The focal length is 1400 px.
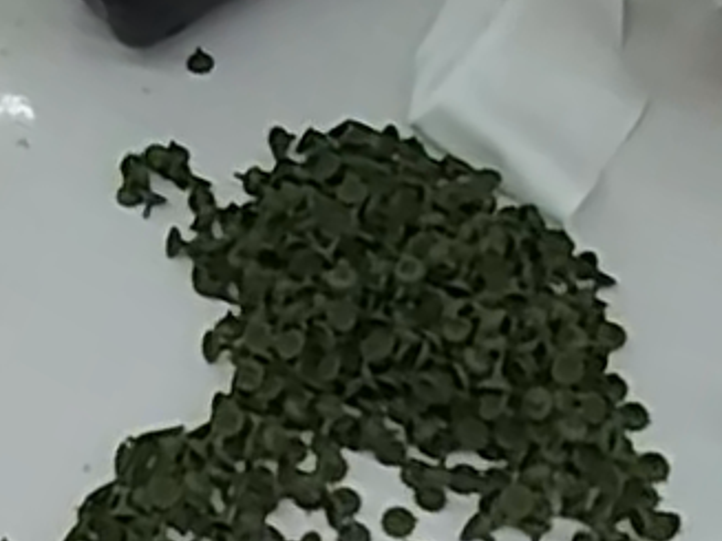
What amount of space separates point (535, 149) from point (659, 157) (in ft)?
0.11

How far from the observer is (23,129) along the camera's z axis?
36.5 cm

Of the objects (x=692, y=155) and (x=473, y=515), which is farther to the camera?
(x=692, y=155)

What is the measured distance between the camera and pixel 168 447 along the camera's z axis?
308mm

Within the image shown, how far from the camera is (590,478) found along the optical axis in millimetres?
305

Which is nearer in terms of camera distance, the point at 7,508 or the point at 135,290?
the point at 7,508

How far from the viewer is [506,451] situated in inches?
12.14

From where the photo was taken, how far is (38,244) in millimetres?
346

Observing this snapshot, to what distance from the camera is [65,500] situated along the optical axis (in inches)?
11.99

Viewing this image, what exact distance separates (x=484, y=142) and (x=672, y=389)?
7.6cm

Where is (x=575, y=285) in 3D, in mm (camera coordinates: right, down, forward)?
(50, 4, 334)

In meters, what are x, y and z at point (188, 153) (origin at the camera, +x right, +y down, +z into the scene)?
(-0.044, -0.030, 0.358)

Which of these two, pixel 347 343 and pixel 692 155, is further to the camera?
pixel 692 155

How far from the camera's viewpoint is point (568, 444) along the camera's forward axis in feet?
1.00

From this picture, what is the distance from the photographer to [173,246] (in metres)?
0.34

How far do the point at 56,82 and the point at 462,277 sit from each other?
0.431 ft

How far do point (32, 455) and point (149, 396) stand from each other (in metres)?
0.03

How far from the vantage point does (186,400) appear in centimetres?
31.7

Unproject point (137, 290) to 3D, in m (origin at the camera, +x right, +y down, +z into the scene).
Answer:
(-0.054, 0.005, 0.336)

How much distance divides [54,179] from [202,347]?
0.07 m

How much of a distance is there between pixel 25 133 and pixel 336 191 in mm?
89
